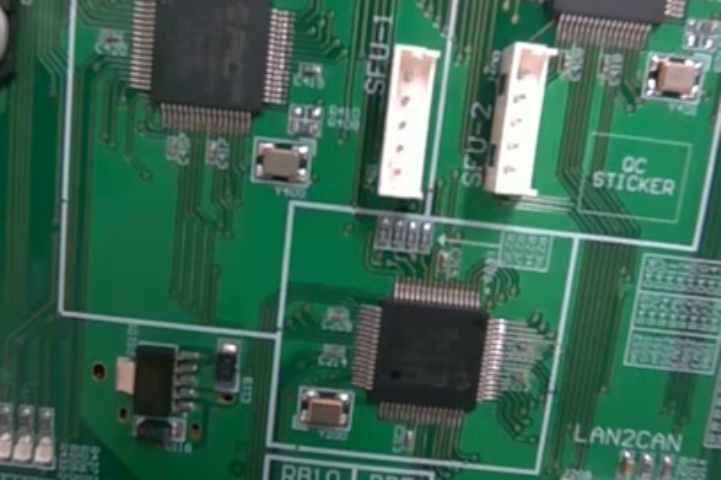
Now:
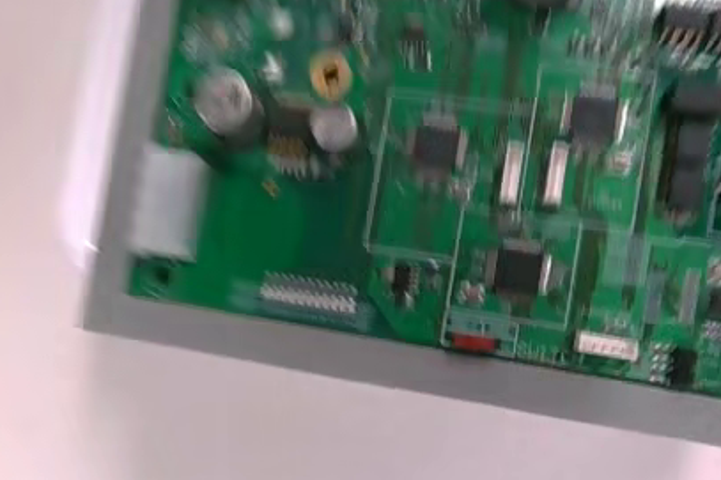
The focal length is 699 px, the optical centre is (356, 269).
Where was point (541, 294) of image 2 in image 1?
[483, 403]
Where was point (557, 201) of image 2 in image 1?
[521, 179]
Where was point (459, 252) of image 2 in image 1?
[289, 314]
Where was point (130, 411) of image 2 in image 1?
out of view
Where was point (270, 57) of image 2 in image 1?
out of view
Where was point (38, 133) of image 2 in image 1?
out of view
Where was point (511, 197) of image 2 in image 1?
[408, 174]
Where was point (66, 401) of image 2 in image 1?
out of view
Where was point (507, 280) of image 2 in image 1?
[405, 378]
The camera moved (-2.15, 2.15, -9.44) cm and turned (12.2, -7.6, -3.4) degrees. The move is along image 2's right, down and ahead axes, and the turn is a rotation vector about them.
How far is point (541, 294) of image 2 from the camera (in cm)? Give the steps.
Match in image 1: (483, 403)
Lens distortion: small
Without the rotation = (483, 403) rotated by (-12.2, 7.6, 3.4) degrees = (581, 586)
Disparity in y = 586 - 294 = 292 px
Pixels from centre = 586 - 269 = 317 px
Depth = (focal length · move down - pixels from centre · move ahead) / disparity = (699 · 2.15 - 317 · (-9.44)) / 292 = (1502.85 - (-2992.48)) / 292 = 4495.33 / 292 = 15.4 cm
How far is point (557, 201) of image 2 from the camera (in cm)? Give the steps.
Match in image 1: (521, 179)
Lens distortion: small
Without the rotation = (521, 179) rotated by (-12.2, 7.6, 3.4) degrees = (623, 341)
Disparity in y = 341 - 201 = 140 px
Pixels from centre = 341 - 269 = 72 px
Depth = (focal length · move down - pixels from centre · move ahead) / disparity = (699 · 2.15 - 72 · (-9.44)) / 140 = (1502.85 - (-679.68)) / 140 = 2182.53 / 140 = 15.6 cm
